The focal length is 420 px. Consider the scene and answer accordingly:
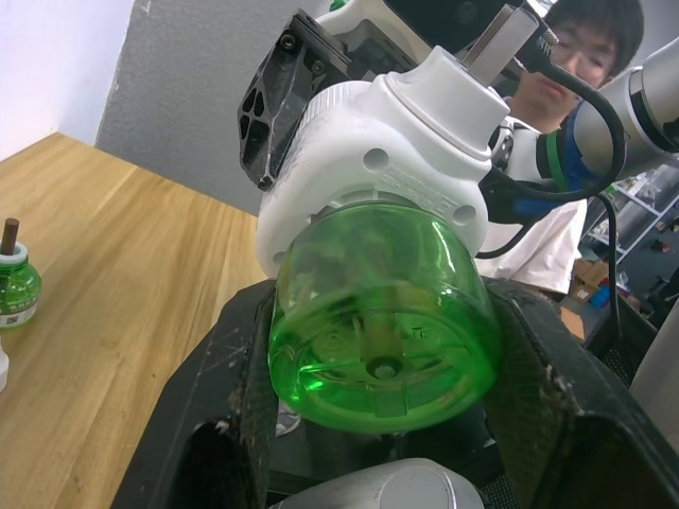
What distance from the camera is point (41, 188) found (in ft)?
1.338

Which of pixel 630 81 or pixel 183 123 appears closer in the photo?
pixel 630 81

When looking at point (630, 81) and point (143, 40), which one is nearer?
point (630, 81)

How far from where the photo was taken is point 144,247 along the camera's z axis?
407 mm

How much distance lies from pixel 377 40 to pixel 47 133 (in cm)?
50.2

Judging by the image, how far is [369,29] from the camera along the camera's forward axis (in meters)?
0.151

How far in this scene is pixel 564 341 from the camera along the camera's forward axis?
66 mm

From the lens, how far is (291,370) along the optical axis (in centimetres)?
7.5

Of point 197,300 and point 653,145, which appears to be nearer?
point 653,145

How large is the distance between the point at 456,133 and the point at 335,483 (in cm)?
35.0

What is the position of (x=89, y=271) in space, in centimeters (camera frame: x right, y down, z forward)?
(-20.3, 1.7, 34.4)

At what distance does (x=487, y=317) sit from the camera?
0.235 feet

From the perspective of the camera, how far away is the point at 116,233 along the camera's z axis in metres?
0.404

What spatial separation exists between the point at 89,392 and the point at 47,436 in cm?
3.4

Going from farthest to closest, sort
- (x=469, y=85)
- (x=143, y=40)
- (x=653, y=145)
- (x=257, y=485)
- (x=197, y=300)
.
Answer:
(x=143, y=40) > (x=197, y=300) > (x=653, y=145) > (x=469, y=85) > (x=257, y=485)

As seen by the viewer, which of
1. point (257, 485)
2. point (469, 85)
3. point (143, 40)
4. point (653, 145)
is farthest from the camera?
point (143, 40)

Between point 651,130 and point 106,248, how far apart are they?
0.420 m

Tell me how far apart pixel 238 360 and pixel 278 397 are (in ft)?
0.070

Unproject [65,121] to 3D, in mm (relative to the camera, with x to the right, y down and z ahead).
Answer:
(-350, -168, 538)

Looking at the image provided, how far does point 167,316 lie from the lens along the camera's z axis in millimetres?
343

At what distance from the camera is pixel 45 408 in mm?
239

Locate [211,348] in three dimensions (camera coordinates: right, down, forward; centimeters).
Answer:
(-2.0, 1.6, 6.7)

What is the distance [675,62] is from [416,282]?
0.262 m
